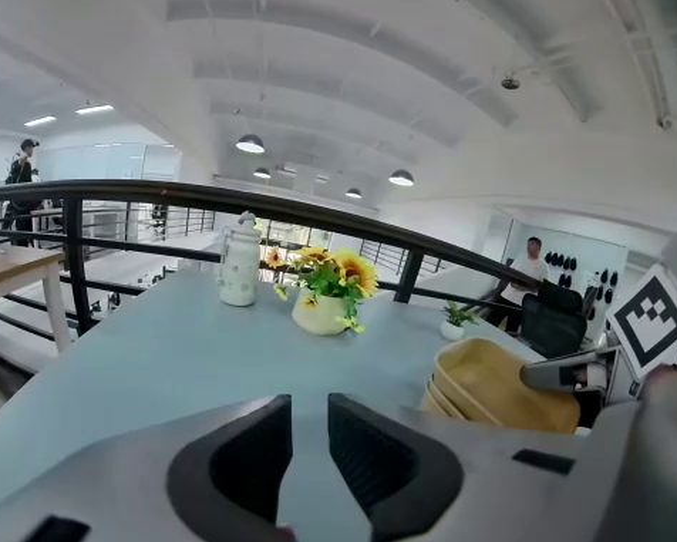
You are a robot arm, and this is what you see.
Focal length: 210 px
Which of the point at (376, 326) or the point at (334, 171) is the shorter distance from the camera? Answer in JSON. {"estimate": "point at (376, 326)"}
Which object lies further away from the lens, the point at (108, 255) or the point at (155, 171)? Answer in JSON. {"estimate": "point at (155, 171)"}
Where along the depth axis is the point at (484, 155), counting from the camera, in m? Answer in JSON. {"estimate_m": 3.63}
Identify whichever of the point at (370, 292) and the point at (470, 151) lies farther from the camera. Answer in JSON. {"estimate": "point at (470, 151)"}
